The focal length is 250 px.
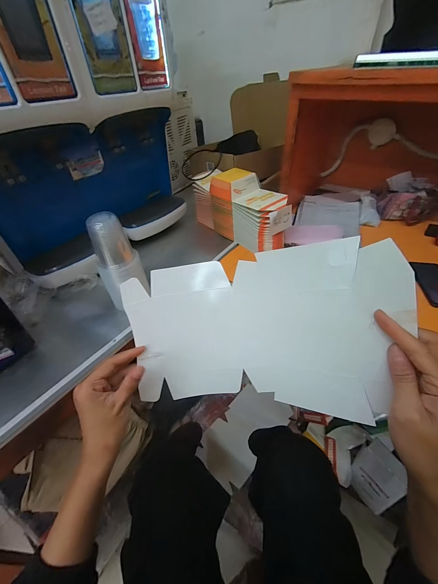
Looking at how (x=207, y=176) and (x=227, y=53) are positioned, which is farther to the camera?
(x=227, y=53)

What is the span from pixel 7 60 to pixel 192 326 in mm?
525

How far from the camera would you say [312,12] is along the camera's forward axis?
33.28 inches

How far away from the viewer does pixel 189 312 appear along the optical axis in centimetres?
33.3

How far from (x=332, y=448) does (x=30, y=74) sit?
3.953 feet

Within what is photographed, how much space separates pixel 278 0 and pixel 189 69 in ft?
1.447

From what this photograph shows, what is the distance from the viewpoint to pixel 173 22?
3.285 ft

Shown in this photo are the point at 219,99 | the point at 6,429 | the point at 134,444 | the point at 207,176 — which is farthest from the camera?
the point at 219,99

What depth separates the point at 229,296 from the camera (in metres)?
0.319

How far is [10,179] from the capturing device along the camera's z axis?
51.0 cm

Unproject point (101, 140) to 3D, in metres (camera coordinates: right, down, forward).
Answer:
(-0.314, -0.407, 0.672)

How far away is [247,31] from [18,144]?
98.7 cm

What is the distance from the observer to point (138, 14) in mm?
541

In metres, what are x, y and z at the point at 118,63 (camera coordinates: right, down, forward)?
(-0.218, -0.496, 0.545)

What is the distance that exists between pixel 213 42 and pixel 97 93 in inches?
32.21

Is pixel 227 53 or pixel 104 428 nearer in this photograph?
pixel 104 428

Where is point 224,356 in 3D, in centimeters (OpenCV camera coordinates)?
(0.7, 8.6, 33.4)

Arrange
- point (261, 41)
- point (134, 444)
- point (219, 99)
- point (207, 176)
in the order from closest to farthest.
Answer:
point (134, 444), point (207, 176), point (261, 41), point (219, 99)

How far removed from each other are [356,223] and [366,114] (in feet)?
1.324

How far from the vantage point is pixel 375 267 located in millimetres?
222

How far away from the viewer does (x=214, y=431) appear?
32.55 inches

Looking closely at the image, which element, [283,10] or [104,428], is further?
[283,10]

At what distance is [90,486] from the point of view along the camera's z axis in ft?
0.850
